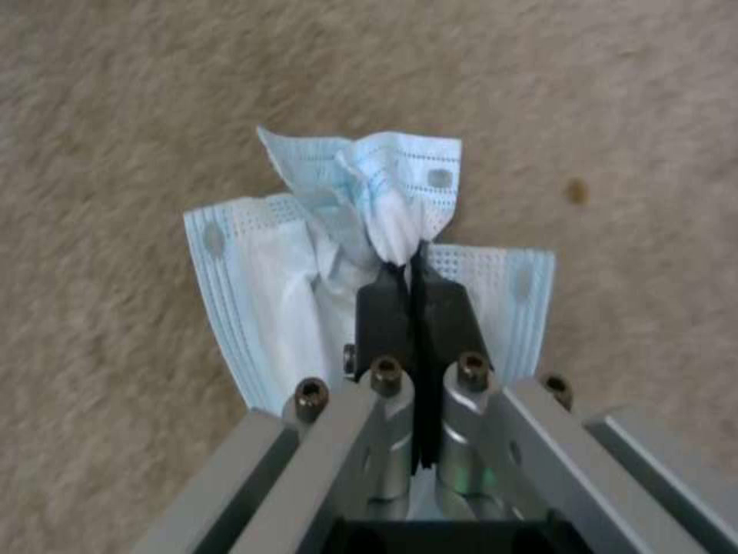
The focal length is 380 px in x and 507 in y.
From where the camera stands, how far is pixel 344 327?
0.474ft

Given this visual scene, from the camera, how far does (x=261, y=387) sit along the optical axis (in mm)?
142

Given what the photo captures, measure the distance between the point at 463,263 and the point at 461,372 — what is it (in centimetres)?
5.8

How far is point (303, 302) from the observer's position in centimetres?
14.2

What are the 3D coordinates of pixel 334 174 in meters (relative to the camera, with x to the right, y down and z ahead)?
(-0.014, -0.029, 0.142)

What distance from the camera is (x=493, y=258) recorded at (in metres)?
0.147

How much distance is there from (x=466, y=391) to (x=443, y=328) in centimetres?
2.0

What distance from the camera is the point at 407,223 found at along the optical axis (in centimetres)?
13.7

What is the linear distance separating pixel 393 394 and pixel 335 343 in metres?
0.056

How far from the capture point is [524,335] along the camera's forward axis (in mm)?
140

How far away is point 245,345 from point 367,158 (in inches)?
2.80

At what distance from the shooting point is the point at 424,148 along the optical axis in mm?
145

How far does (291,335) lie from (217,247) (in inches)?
1.47

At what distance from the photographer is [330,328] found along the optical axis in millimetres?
143

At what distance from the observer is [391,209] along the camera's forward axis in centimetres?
13.6

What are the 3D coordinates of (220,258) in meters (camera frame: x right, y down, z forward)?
(-0.057, -0.005, 0.142)

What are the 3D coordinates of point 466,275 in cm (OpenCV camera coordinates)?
(3.6, -0.1, 14.3)

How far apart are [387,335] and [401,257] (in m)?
0.034
